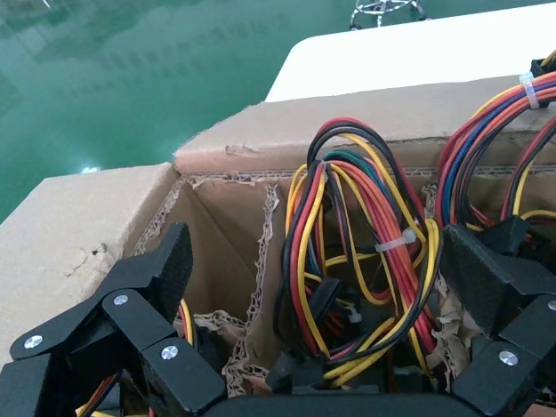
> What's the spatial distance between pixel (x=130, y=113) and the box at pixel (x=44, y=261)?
approx 2389 millimetres
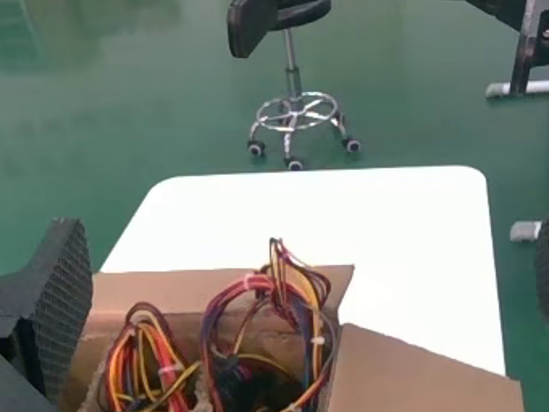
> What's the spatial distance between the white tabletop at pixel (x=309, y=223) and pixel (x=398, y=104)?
approx 1798 millimetres
